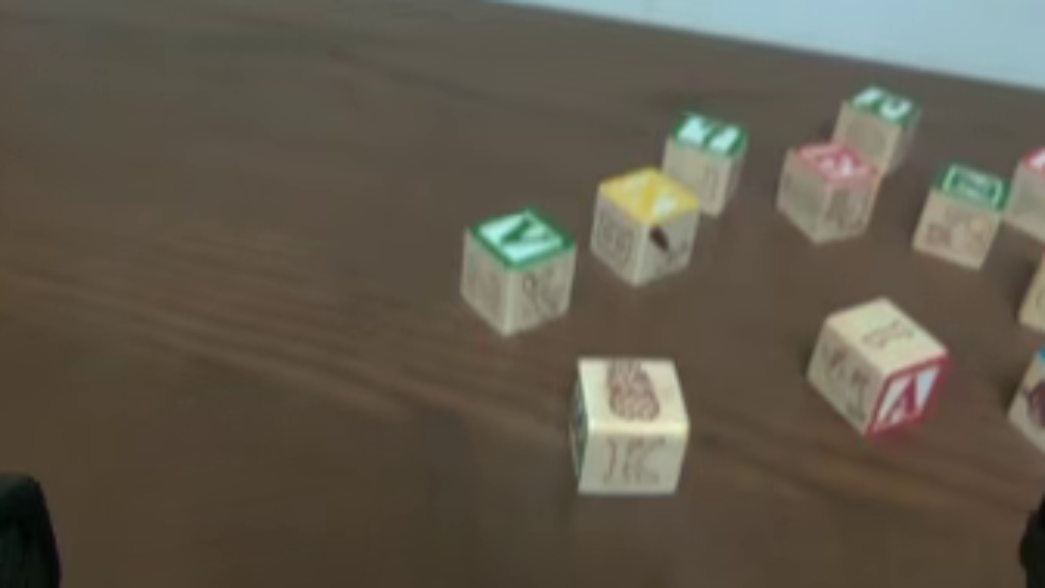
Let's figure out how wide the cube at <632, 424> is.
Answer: About 0.034 meters.
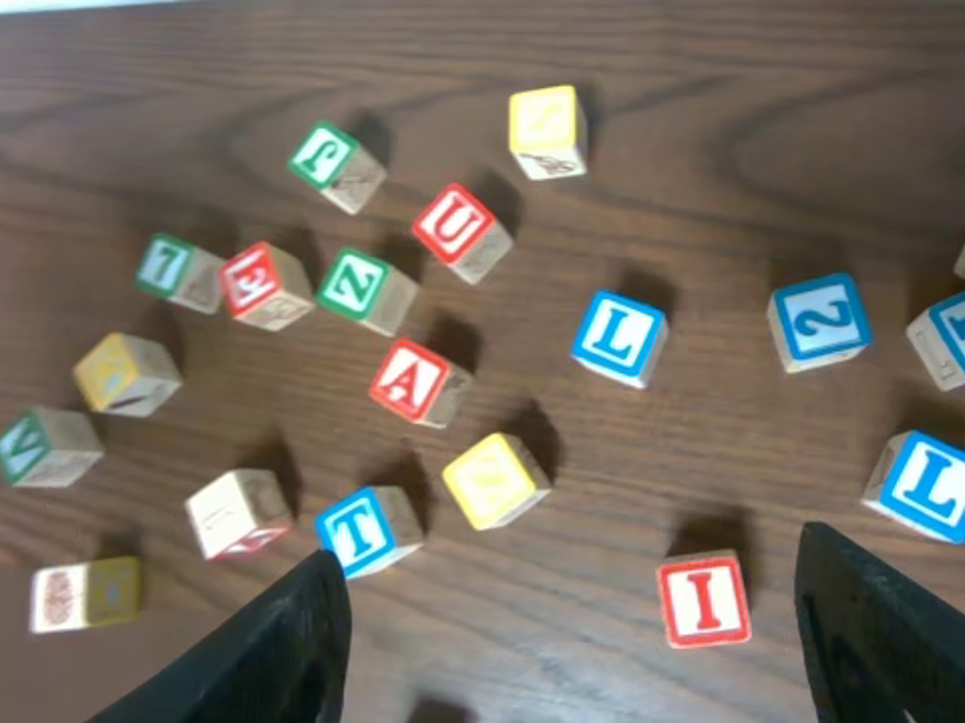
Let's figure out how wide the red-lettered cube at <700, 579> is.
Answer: About 0.030 meters.
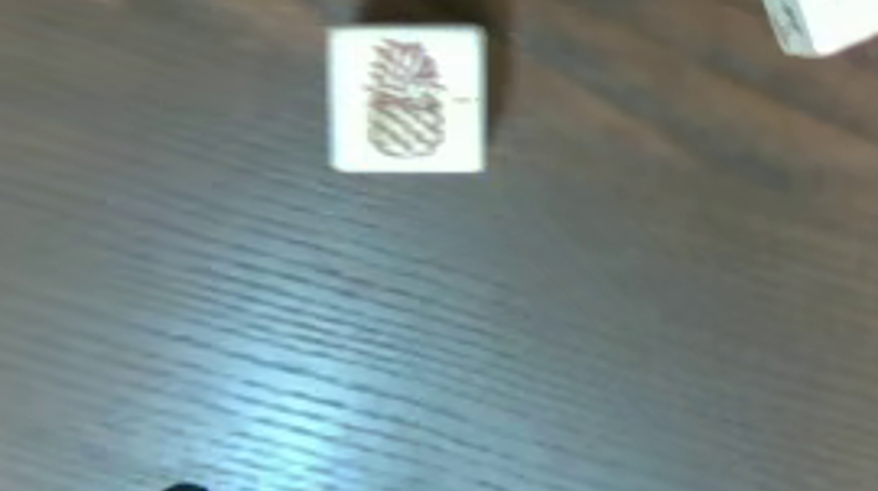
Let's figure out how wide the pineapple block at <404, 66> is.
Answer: About 0.031 meters.
